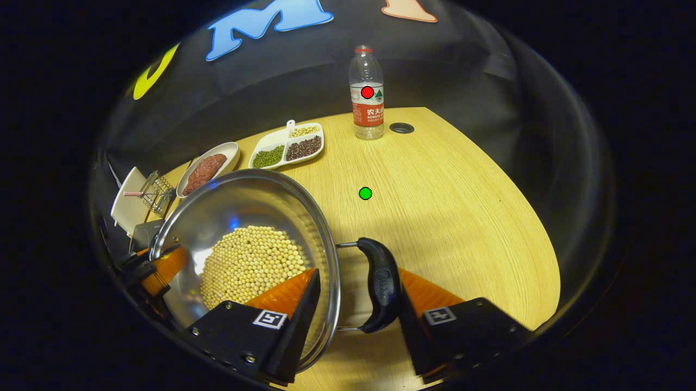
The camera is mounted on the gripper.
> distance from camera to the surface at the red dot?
24.2 centimeters
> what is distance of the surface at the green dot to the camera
23.9 centimeters
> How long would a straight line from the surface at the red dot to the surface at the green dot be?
19.5 centimeters
